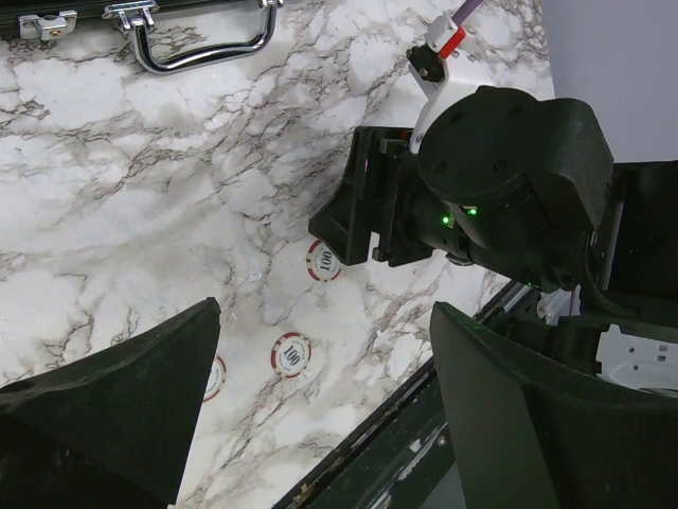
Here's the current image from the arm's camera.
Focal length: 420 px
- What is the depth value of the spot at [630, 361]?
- Estimated at 43.5cm.
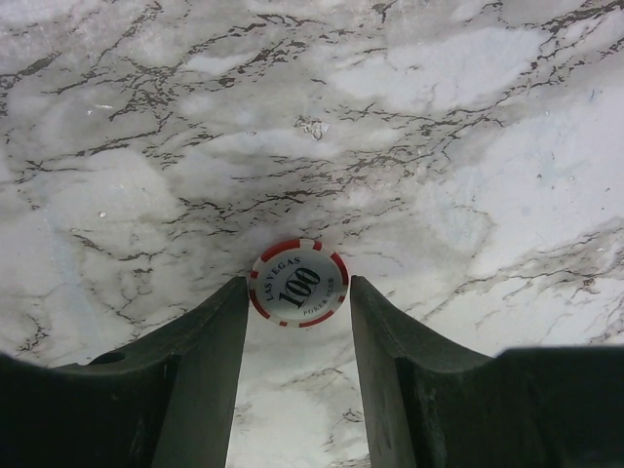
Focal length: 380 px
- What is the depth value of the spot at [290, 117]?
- Estimated at 13.1cm.
